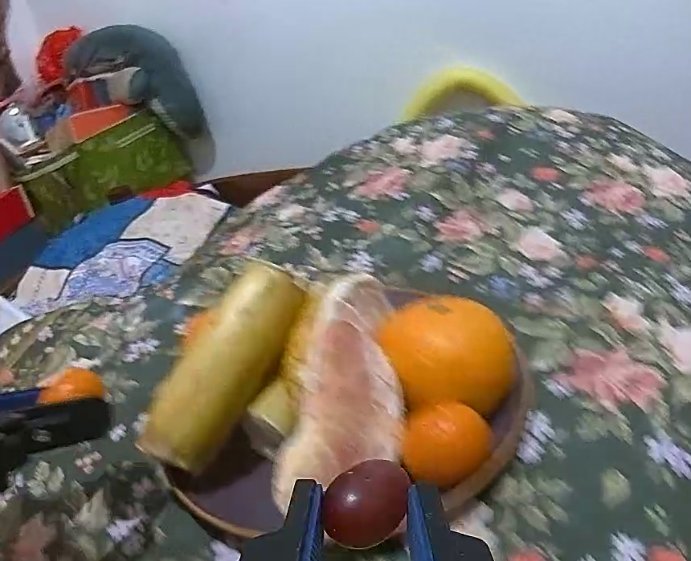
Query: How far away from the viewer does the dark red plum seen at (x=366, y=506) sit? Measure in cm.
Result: 10.8 centimetres.
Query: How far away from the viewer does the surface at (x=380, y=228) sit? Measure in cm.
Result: 44.2 centimetres.
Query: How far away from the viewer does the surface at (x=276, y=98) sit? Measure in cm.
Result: 154.3 centimetres.
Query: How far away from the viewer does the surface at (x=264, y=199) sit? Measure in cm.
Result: 68.2 centimetres.
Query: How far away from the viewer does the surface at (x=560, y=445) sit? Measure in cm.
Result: 20.2 centimetres.
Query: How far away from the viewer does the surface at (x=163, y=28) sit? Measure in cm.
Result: 151.1 centimetres.
